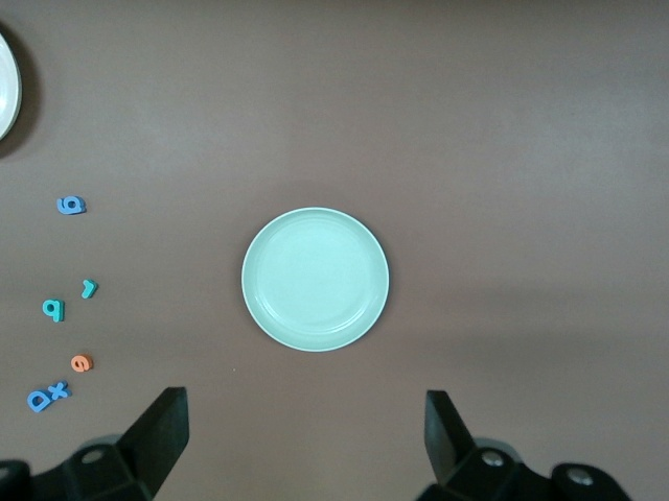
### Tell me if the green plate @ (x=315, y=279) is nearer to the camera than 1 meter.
Yep.

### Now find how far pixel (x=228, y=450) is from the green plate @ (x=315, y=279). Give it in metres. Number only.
0.301

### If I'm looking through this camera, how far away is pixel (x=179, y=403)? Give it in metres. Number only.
0.144

